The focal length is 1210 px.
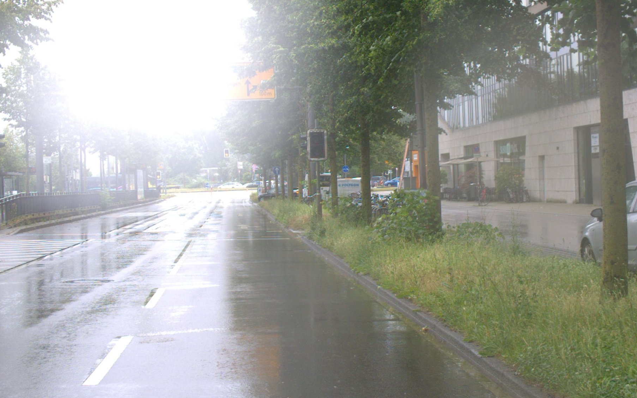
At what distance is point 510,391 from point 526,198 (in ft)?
191

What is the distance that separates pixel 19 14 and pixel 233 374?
30.1m

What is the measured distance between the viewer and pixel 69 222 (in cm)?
4963

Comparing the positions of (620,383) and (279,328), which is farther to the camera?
(279,328)

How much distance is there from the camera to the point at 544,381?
830 cm

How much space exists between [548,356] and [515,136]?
6485cm

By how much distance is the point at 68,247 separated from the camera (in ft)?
101

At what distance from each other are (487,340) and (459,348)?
0.60 m

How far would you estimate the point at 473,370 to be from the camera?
10.5 metres

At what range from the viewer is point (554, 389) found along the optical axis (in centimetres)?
802

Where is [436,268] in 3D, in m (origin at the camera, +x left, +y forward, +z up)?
(-1.62, 16.65, -0.94)

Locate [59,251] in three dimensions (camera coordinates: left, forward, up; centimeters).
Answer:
(630, 2950, -127)

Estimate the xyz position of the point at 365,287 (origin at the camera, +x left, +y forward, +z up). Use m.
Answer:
(-0.71, 18.39, -1.34)

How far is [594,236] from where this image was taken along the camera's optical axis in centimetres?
1480

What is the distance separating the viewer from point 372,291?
18.9 metres

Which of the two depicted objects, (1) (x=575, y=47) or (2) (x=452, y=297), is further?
(2) (x=452, y=297)

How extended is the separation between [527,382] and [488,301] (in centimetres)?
349

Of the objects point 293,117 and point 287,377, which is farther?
point 293,117

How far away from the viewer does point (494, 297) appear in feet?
39.0

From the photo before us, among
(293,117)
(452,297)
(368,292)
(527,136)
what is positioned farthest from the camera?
(527,136)

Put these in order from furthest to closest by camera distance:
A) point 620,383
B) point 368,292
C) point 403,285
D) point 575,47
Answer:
point 368,292 > point 403,285 > point 575,47 > point 620,383

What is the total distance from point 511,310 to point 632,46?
8.65 ft

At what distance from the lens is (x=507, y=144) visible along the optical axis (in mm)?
75729
